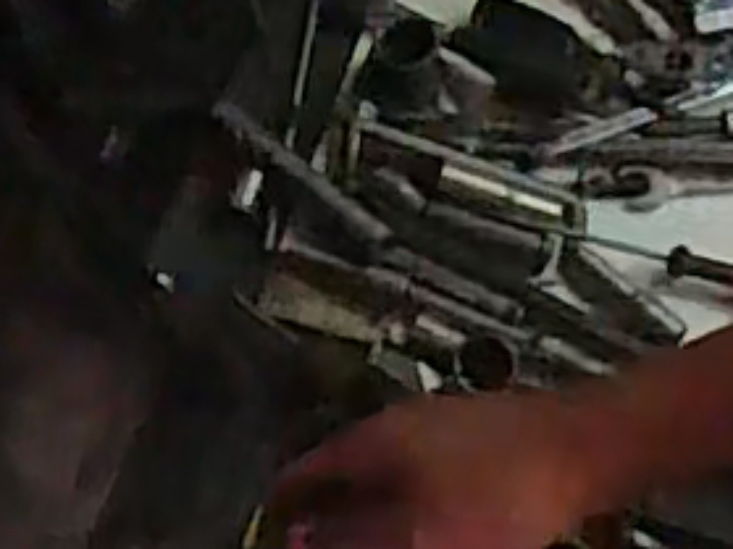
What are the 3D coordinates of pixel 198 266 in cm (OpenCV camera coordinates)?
(-10.1, -0.5, 87.6)

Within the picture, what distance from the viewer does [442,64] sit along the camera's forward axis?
0.923 metres

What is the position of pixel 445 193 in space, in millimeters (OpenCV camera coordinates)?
(48, -49, 881)

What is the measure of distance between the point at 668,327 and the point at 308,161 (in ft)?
0.775

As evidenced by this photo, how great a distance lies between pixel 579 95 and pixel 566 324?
0.158 metres

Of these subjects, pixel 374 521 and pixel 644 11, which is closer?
pixel 374 521

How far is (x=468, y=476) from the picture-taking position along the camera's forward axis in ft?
1.739

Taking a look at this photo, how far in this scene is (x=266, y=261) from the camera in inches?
34.75

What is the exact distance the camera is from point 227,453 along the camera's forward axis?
2.572 ft

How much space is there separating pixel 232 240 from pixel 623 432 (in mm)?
413

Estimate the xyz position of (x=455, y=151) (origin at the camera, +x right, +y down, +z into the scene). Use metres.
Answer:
(0.055, -0.076, 0.894)

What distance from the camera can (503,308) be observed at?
855 mm

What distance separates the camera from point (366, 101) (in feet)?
2.960

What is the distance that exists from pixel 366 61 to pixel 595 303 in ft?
0.697

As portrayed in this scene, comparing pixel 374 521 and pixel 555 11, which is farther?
pixel 555 11

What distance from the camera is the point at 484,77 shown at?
921 mm

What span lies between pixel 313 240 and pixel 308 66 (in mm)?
115

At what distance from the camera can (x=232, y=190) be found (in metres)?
0.888

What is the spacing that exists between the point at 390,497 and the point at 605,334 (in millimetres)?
326

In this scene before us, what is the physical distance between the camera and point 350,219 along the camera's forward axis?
882 millimetres
